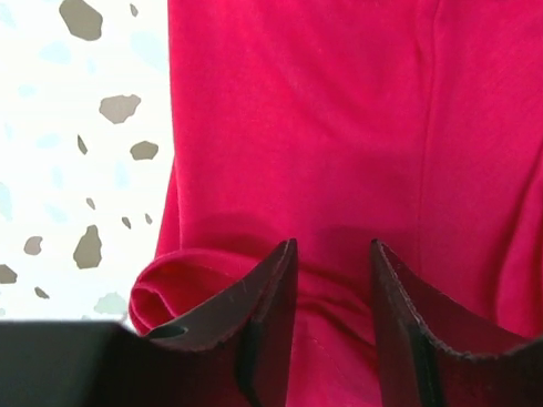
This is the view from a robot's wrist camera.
To line up with the red cloth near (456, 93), the gripper must shift right.
Looking down the gripper's axis, the fingertips are behind the red cloth by 1.3 in.
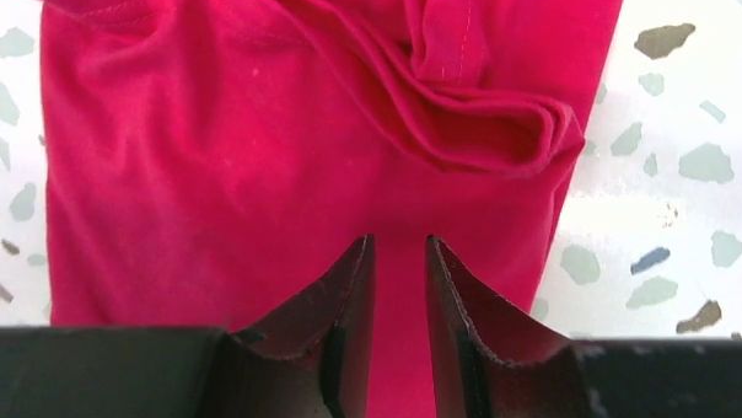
To line up with the red cloth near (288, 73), the gripper must shift left.
Looking down the gripper's axis, the fingertips are behind the red cloth by 2.4 in.
